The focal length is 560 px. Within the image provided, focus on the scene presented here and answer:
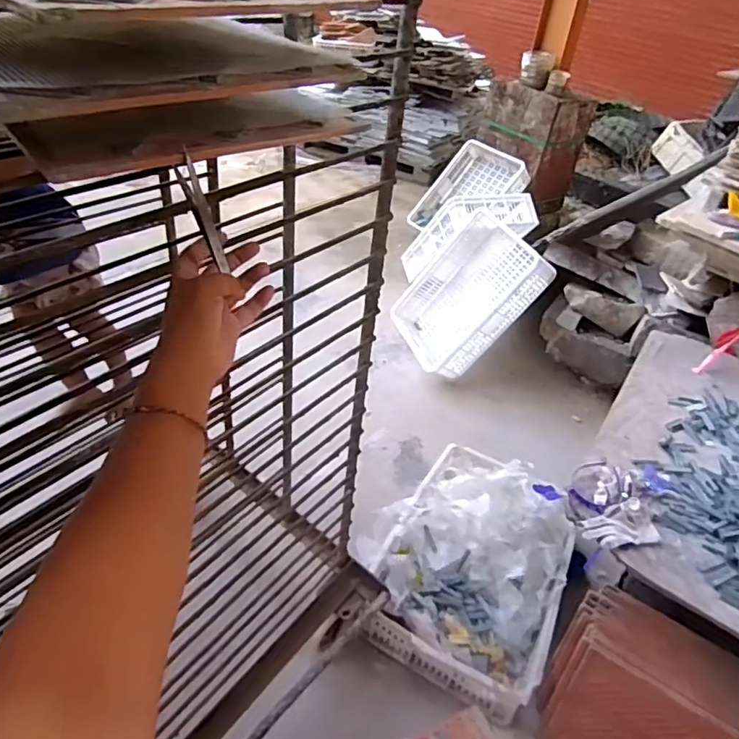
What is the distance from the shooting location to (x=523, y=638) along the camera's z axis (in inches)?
52.22

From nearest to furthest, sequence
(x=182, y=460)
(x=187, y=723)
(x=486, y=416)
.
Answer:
(x=182, y=460), (x=187, y=723), (x=486, y=416)

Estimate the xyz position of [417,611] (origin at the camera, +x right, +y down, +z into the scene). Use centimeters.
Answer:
(11.5, 55.0, 136.8)

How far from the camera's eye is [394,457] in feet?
6.06

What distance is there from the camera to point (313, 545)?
132.4 centimetres

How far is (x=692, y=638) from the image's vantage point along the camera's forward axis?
1133 mm

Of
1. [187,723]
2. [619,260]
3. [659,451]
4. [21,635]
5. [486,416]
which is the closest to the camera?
[21,635]

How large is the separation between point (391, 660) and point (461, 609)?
19.8 cm

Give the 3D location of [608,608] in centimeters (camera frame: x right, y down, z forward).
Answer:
(48.8, 47.6, 118.8)

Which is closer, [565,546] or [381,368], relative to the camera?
[565,546]

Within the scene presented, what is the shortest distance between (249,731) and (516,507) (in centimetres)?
77.1

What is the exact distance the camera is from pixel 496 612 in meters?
1.38

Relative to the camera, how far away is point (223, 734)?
113.7cm

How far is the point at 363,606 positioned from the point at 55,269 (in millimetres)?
973

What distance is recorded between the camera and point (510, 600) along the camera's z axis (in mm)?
1365

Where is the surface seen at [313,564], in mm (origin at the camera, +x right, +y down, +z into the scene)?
(-124, 429, 1322)

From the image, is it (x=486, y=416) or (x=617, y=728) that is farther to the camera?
(x=486, y=416)

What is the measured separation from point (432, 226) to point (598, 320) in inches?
33.21

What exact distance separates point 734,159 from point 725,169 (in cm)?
4.1

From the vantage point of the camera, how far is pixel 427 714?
129.3 centimetres

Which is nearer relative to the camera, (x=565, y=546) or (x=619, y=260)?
(x=565, y=546)

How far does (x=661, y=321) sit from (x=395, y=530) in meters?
1.12

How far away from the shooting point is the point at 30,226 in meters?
1.01
